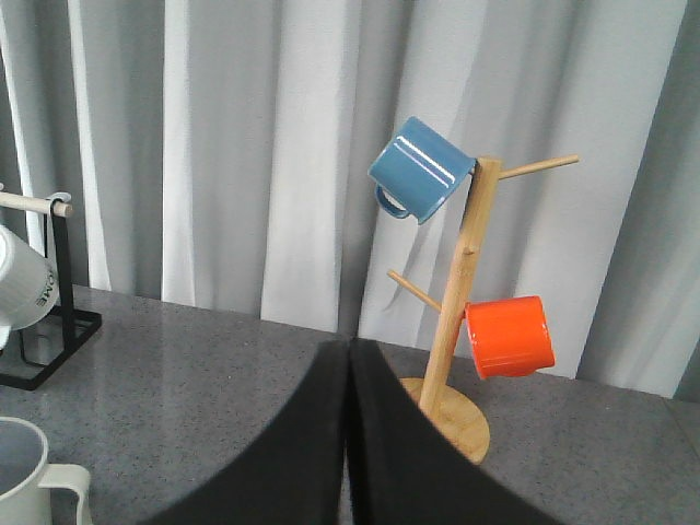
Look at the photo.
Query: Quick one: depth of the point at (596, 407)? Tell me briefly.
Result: Close to 63.7 cm.
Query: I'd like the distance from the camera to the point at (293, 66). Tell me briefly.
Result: Close to 58.3 cm.
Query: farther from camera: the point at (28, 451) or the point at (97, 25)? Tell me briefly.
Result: The point at (97, 25) is the more distant one.
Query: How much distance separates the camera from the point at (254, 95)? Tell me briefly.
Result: It's about 64.1 cm away.
